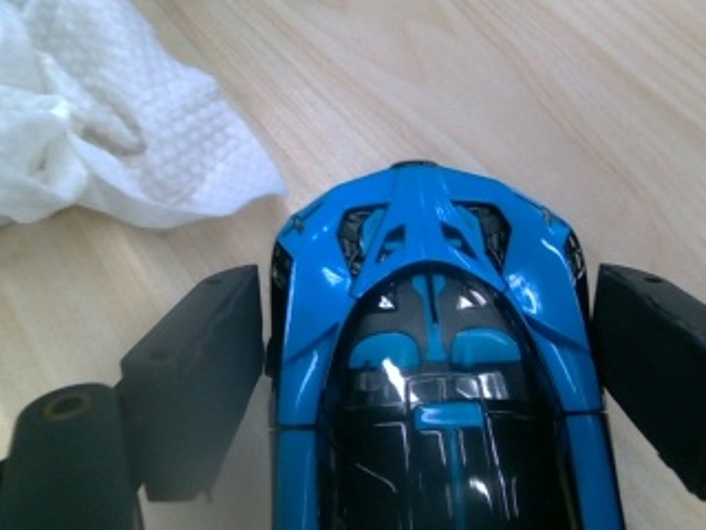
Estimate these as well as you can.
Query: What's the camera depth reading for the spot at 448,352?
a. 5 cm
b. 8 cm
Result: b.
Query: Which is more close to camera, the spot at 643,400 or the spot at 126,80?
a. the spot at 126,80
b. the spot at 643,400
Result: b.
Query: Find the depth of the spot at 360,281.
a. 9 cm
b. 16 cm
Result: a.
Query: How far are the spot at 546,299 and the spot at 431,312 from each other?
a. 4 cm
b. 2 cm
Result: b.
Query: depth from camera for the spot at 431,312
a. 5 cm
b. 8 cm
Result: b.
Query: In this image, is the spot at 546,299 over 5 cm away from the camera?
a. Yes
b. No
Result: a.
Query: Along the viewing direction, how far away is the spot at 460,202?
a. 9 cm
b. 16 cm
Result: a.
